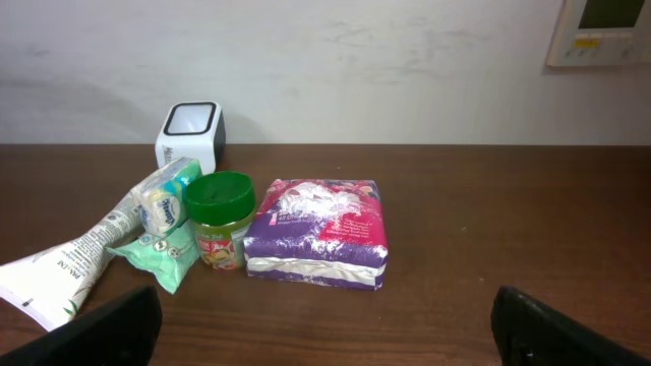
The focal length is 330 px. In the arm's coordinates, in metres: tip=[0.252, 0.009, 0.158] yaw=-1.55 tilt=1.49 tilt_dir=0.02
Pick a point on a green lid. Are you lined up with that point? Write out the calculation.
Green lid: at (220, 196)
Spot straight below the gripper: below the picture
Gap right in the picture ≈ -0.100 m
Gap up in the picture ≈ 0.198 m
Picture right, in the arm's axes = (cos(yaw), sin(yaw)) = (cos(-1.55), sin(-1.55)) = (0.021, -1.000)
Picture up, in the arm's axes = (-sin(yaw), cos(yaw)) = (1.000, 0.021)
Move = gap right * picture right + gap up * picture up = -0.100 * (0.021, -1.000) + 0.198 * (1.000, 0.021) = (0.196, 0.104) m
Goal = tip + move = (0.252, 0.009) + (0.196, 0.104) = (0.448, 0.113) m
Length of the move = sqrt(0.196^2 + 0.104^2) = 0.222 m
Lined up (within 0.02 m)? 0.222 >= 0.02, so no
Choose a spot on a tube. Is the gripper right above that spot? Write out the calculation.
Tube: at (48, 280)
Spot straight below the gripper: below the picture
Gap right in the picture ≈ -0.237 m
Gap up in the picture ≈ 0.135 m
Picture right, in the arm's axes = (cos(yaw), sin(yaw)) = (cos(-1.55), sin(-1.55)) = (0.021, -1.000)
Picture up, in the arm's axes = (-sin(yaw), cos(yaw)) = (1.000, 0.021)
Move = gap right * picture right + gap up * picture up = -0.237 * (0.021, -1.000) + 0.135 * (1.000, 0.021) = (0.130, 0.240) m
Goal = tip + move = (0.252, 0.009) + (0.130, 0.240) = (0.382, 0.249) m
Length of the move = sqrt(0.130^2 + 0.240^2) = 0.273 m
Lined up (within 0.02 m)? 0.273 >= 0.02, so no
